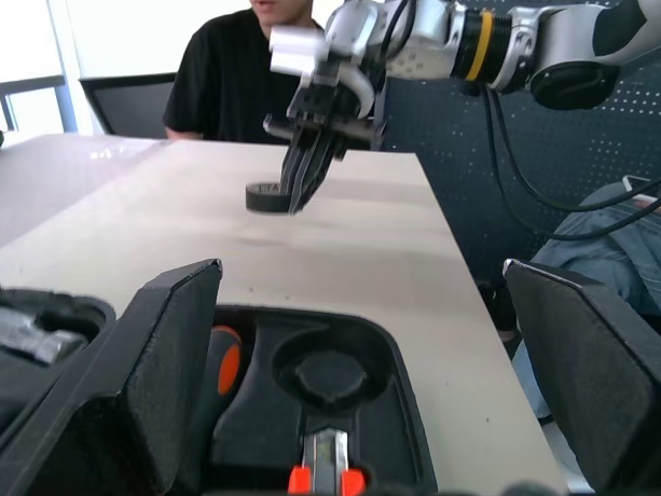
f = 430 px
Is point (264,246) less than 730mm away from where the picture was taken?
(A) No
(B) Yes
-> (B)
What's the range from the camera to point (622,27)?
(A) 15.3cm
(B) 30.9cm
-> (B)
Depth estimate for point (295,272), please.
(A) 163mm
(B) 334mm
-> (B)
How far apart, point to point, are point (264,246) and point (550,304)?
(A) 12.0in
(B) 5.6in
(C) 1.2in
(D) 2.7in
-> (A)
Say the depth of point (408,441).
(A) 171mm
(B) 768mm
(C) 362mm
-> (A)
